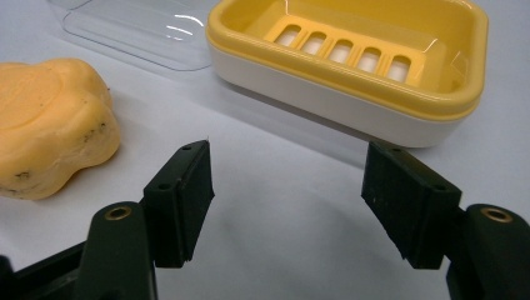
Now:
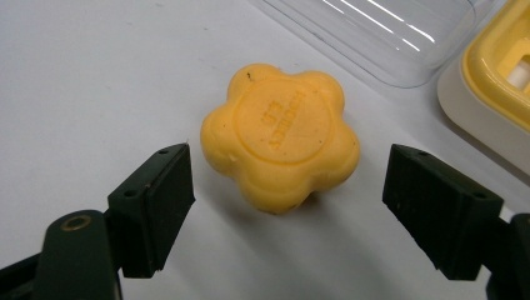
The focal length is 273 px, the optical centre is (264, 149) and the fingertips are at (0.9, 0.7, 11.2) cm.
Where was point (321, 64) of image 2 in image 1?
[120, 69]
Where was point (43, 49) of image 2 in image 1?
out of view
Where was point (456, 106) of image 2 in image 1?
[221, 67]
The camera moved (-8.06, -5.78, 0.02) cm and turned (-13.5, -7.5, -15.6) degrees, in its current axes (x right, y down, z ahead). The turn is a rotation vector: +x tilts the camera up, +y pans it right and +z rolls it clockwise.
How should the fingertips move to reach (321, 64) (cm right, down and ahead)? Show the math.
Same point in image 1: (120, 69)
Lens distortion: small
Without the rotation = (120, 69) rotated by (13.5, 7.5, 15.6) degrees = (186, -35)
Disparity in x = 186 − 321 = -135 px
Pixels from centre = 186 − 264 = -78 px
Depth = (focal length × move right − pixels from centre × move ahead) ÷ disparity = (273 × (-8.06) − (-78) × 0.02) ÷ (-135) = (-2200.38 − (-1.56)) ÷ (-135) = -2198.82 ÷ (-135) = 16.3 cm
Right of the camera = (x − centre x) × depth ÷ focal length = (321 − 264) × 16.3 ÷ 273 = 3.4 cm
Down from the camera = (y − centre y) × depth ÷ focal length = (64 − 149) × 16.3 ÷ 273 = -5.1 cm
Offset = (right, down, depth) − fingertips = (3.4, -5.1, 16.3) − (0.9, 0.7, 11.2) = (2.5, -5.8, 5.1) cm
Between the fingers? no
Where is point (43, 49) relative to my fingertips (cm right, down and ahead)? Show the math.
Same point in image 1: out of view, so can't triangulate
Depth by eye ≈ 15.9 cm
Right of the camera ≈ -13.1 cm
Down from the camera ≈ -5.9 cm
Offset = (right, down, depth) − fingertips = (-13.1, -5.9, 15.9) − (0.9, 0.7, 11.2) = (-14.0, -6.6, 4.7) cm
Between the fingers? no
